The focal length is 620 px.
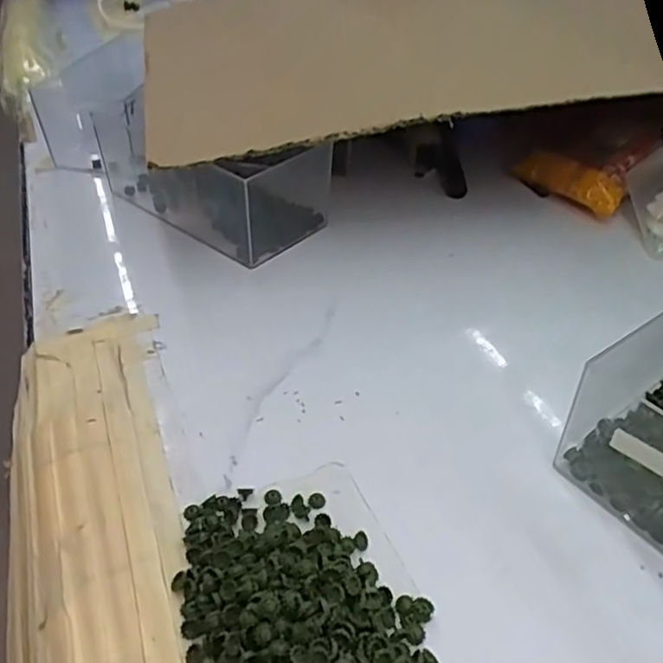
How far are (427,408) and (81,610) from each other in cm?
19.6

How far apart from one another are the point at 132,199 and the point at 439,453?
0.337 meters

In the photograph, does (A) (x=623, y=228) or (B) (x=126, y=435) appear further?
(A) (x=623, y=228)

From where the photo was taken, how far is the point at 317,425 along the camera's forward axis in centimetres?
34.2

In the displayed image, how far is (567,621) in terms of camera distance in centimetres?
26.1

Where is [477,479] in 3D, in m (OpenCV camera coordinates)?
(0.073, 0.074, 0.314)

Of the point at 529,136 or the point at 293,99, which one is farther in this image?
the point at 293,99

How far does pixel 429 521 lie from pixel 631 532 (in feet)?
0.316

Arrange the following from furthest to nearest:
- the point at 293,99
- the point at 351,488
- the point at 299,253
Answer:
the point at 293,99 → the point at 299,253 → the point at 351,488

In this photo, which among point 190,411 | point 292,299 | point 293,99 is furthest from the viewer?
point 293,99

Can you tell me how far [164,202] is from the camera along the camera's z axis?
0.506 metres

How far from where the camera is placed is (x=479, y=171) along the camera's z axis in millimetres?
569

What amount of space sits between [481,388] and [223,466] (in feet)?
0.503

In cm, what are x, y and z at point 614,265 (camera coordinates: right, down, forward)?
(21.1, -4.9, 46.3)

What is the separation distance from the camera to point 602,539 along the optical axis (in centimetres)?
29.2

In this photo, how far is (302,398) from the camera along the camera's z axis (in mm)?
356

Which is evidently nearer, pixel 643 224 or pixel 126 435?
pixel 126 435

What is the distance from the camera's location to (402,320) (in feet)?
1.322

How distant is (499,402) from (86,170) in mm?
414

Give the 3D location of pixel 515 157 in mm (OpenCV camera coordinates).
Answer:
(165, -156, 559)

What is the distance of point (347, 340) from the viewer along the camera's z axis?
1.284ft

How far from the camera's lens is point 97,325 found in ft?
1.297

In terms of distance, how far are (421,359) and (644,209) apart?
0.845 feet
